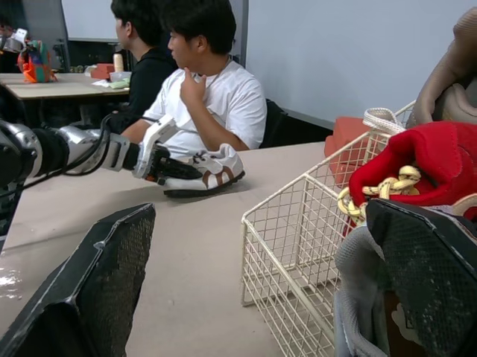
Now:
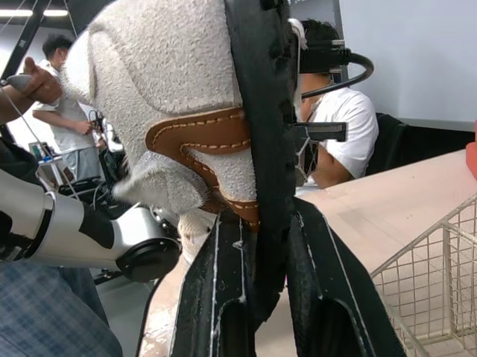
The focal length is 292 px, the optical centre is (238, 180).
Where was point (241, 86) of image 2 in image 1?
moved
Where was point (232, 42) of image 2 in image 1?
moved
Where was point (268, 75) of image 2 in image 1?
moved
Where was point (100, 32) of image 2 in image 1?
moved
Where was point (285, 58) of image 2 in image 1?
moved
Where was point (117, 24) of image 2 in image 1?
moved
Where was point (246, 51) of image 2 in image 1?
moved
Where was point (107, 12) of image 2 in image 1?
moved
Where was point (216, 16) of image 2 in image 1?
out of view
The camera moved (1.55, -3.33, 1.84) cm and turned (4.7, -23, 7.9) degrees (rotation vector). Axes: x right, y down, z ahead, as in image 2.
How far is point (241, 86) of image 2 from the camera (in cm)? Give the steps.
Same point in image 1: it moved, so can't triangulate
Estimated depth: about 6.7 cm
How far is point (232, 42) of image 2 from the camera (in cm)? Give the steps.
Same point in image 1: it moved, so can't triangulate
Estimated depth: about 6.5 cm
